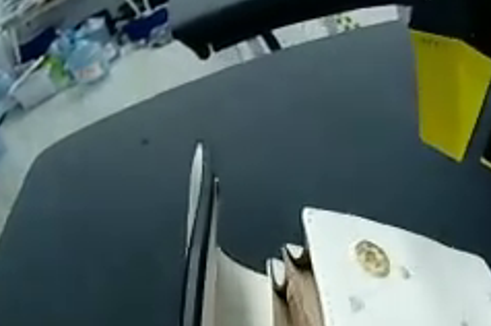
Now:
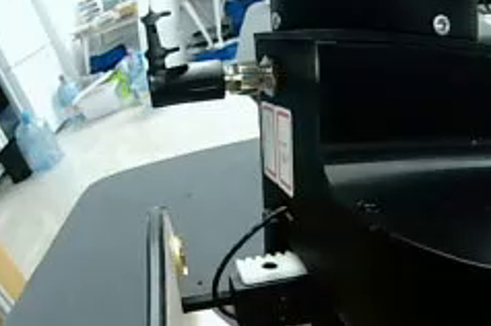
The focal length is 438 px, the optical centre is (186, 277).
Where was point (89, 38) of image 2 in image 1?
[16, 27]
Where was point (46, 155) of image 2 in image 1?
out of view
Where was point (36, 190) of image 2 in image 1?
out of view
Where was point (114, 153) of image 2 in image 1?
[58, 136]
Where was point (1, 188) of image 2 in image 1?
out of view
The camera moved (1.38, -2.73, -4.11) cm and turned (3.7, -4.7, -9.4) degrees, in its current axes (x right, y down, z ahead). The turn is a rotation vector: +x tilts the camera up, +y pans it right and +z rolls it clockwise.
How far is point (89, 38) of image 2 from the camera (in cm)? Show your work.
In image 1: (16, 27)
Lens distortion: too large to triangulate
Depth ≈ 424.1 cm
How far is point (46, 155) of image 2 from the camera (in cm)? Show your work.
In image 1: out of view, so can't triangulate
Depth ≈ 362.6 cm
